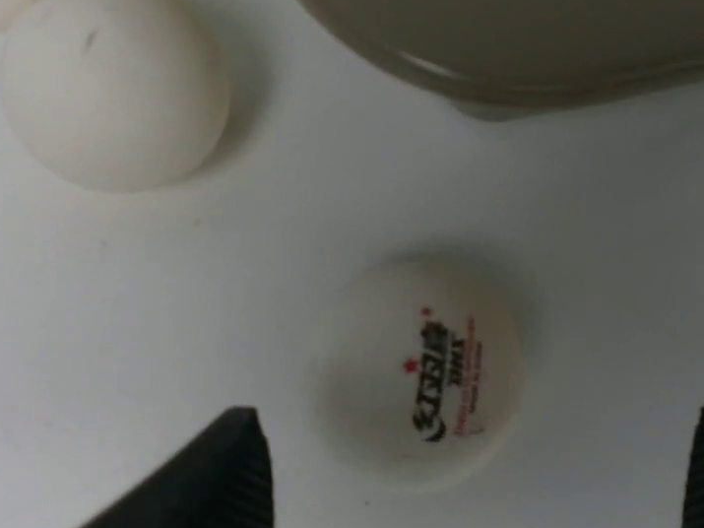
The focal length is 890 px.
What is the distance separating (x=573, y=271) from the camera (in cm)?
18.3

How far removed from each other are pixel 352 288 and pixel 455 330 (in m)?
0.023

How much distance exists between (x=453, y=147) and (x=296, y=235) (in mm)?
39

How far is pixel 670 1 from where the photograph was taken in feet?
0.316

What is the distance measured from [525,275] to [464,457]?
0.045 m

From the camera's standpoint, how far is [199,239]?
0.184 m

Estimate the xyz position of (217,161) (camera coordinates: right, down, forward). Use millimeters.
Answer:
(-28, -21, 188)

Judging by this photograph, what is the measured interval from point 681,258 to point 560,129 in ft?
0.126

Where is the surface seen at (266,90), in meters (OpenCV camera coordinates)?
(-0.018, -0.037, 0.193)

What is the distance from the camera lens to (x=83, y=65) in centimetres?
15.4

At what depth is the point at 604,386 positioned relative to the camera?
0.176 m

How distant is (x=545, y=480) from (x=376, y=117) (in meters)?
0.083

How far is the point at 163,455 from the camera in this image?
17.2 centimetres

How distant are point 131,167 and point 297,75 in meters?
0.047

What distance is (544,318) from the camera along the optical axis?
0.180 metres

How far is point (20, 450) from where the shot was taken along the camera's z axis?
0.566 feet

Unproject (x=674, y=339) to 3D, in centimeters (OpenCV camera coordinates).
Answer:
(6.7, 1.6, 17.9)

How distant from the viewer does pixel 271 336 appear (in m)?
0.178
